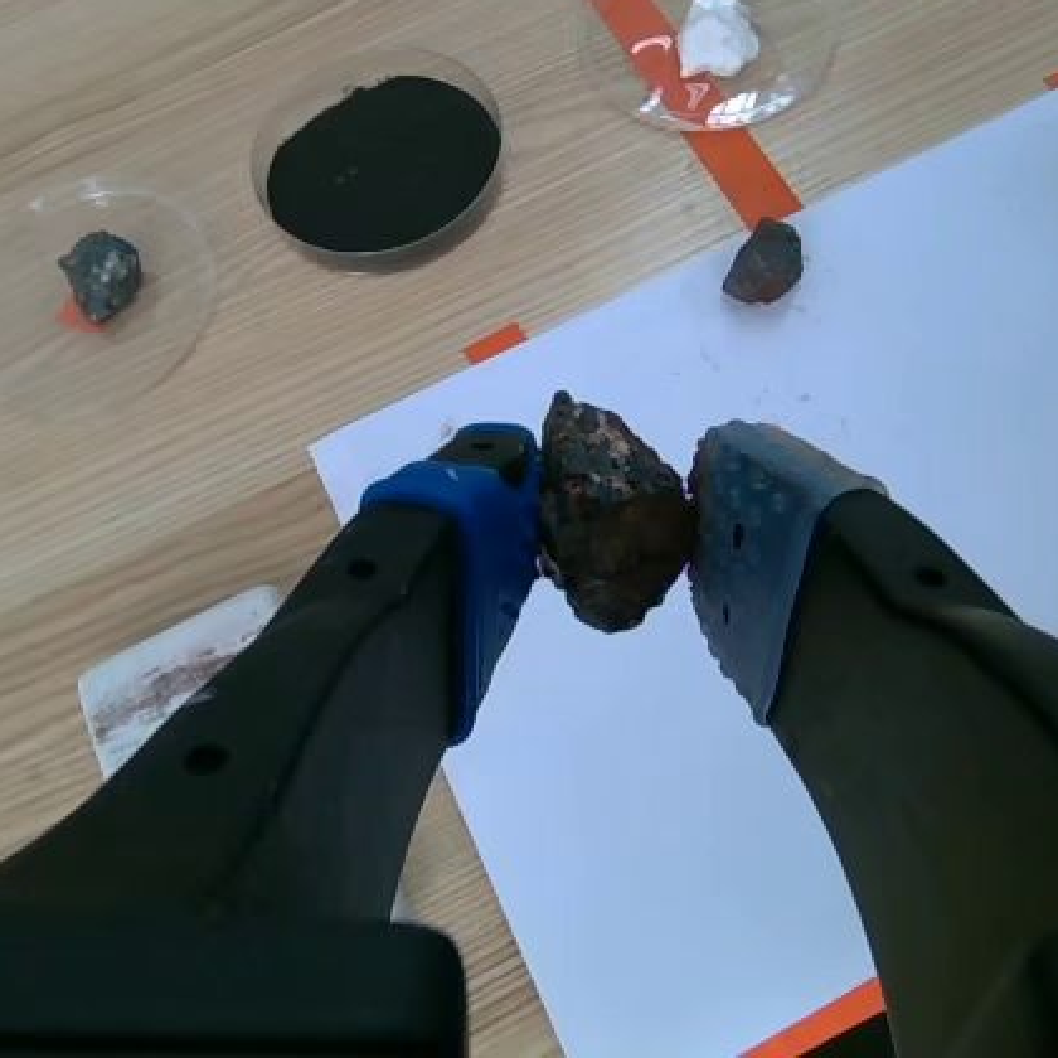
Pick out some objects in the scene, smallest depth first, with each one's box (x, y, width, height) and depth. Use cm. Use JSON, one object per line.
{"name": "orange tape", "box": [464, 322, 62, 43], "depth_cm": 32.0}
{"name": "clear petri dish", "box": [252, 48, 252, 224], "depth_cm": 34.2}
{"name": "black powder", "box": [267, 76, 234, 176], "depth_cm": 34.8}

